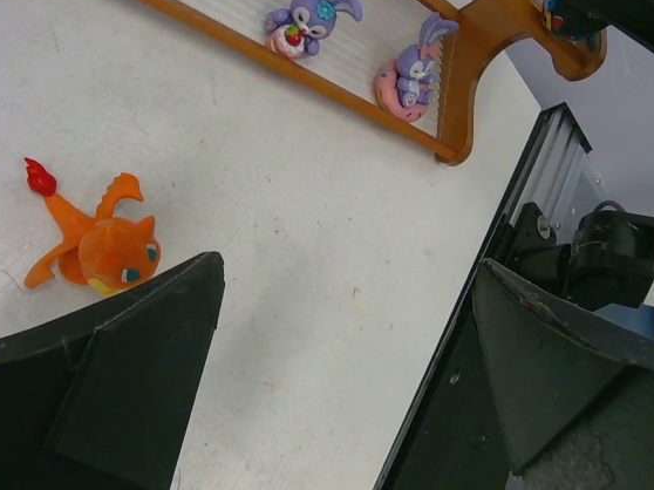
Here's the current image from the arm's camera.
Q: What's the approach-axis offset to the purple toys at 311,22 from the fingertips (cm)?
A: 25.0
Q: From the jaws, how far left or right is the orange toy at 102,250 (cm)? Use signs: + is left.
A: 12.3
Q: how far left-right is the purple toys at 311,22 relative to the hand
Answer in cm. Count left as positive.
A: 3.7
